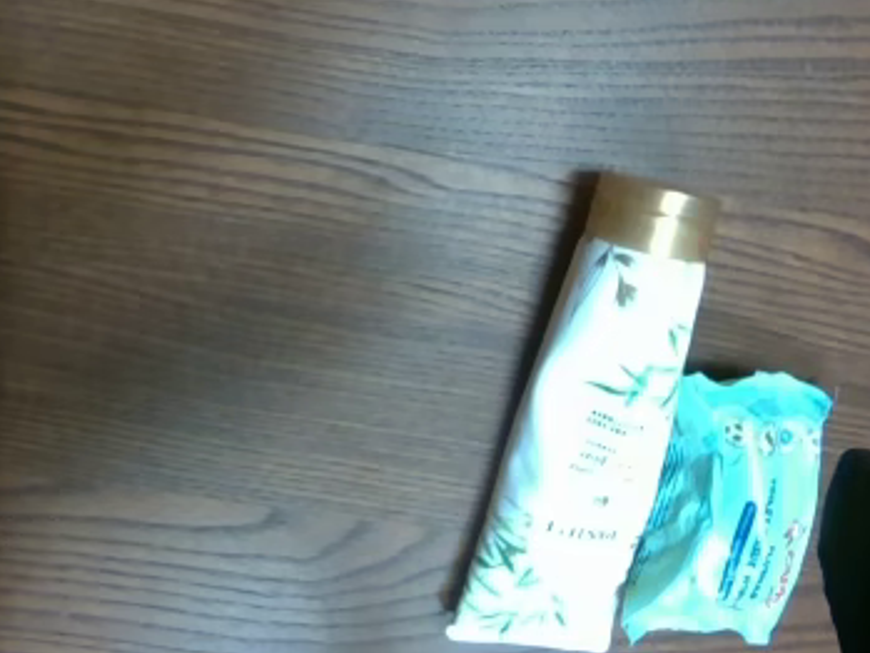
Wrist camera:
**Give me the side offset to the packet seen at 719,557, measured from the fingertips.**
Right by 138 millimeters

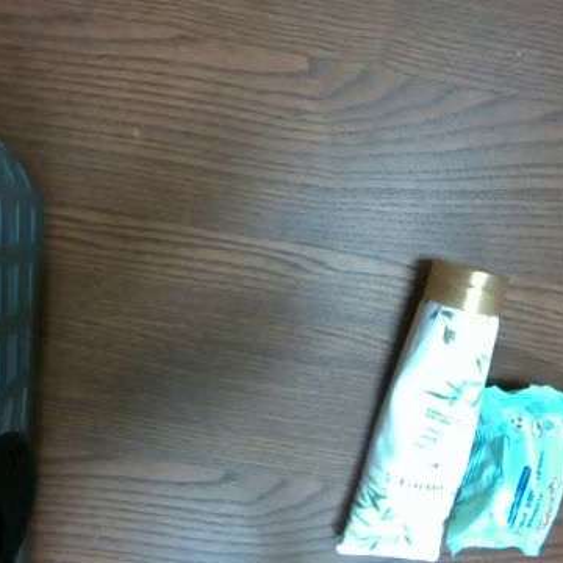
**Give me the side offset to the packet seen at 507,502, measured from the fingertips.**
Right by 138 millimeters

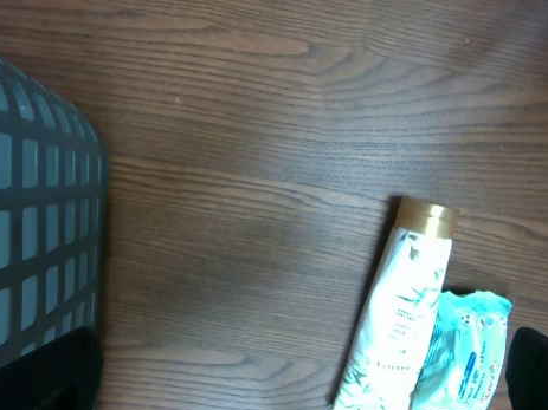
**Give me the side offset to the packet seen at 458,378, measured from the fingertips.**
Right by 138 millimeters

